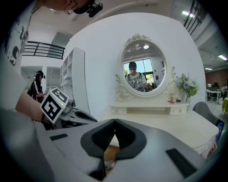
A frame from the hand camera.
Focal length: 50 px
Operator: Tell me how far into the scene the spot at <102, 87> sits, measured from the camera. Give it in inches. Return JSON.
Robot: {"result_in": 28.5}
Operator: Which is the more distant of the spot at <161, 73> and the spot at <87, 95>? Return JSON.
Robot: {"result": "spot at <87, 95>"}
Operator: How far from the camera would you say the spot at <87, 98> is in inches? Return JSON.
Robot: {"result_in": 35.0}
